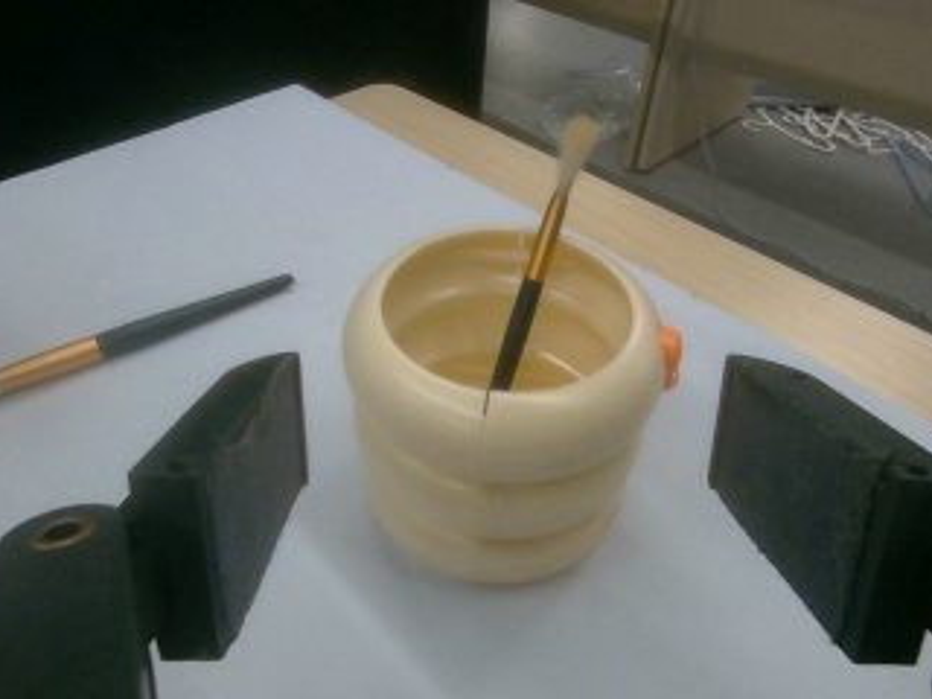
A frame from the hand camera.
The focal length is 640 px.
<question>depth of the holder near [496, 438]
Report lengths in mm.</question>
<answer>The holder near [496, 438] sits about 172 millimeters away.</answer>
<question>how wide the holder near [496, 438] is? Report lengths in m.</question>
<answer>Looks like 0.092 meters.</answer>
